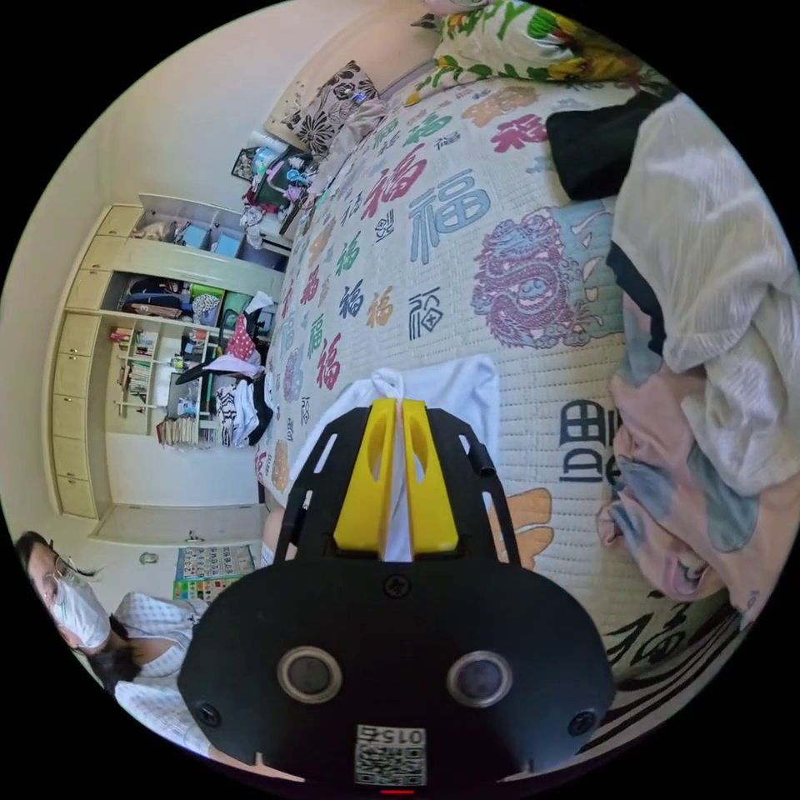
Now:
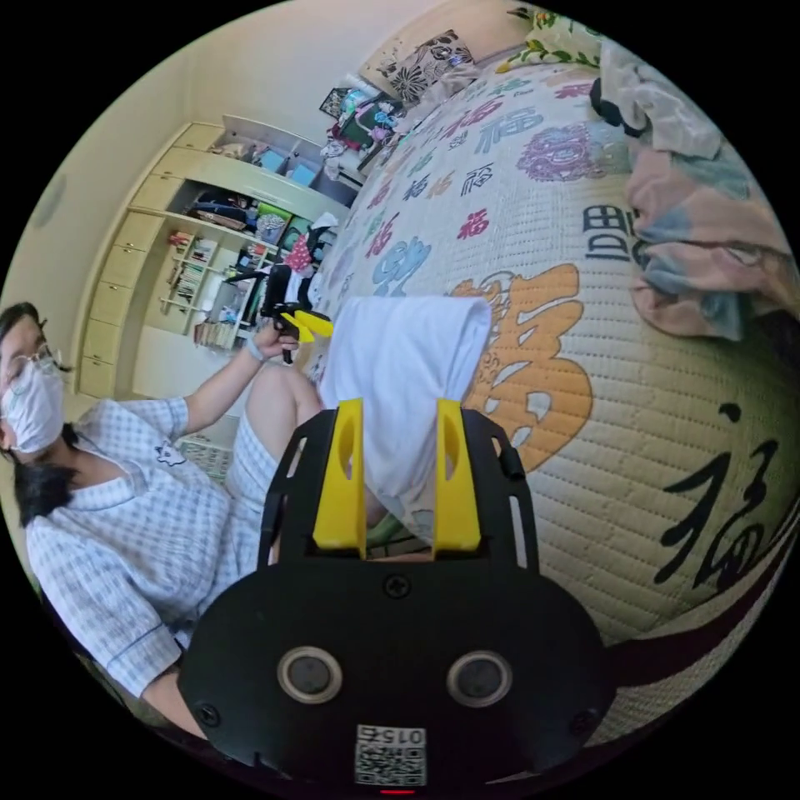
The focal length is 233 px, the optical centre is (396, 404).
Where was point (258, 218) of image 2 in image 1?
[193, 301]
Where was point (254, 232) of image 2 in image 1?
[192, 316]
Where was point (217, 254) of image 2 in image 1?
[160, 345]
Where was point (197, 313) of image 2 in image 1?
[155, 411]
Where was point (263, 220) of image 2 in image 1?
[198, 302]
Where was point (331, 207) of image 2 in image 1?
[261, 279]
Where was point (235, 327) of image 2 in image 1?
[196, 420]
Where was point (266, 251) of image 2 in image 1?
[207, 334]
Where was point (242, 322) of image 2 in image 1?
[202, 412]
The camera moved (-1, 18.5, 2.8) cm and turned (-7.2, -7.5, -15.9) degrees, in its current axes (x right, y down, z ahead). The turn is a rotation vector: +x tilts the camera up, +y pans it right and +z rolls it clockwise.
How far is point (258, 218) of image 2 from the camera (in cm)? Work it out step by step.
Same point in image 1: (193, 301)
Lens distortion: too large to triangulate
Depth ≈ 168.0 cm
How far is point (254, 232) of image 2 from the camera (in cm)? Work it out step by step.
Same point in image 1: (192, 316)
Lens distortion: too large to triangulate
Depth ≈ 176.2 cm
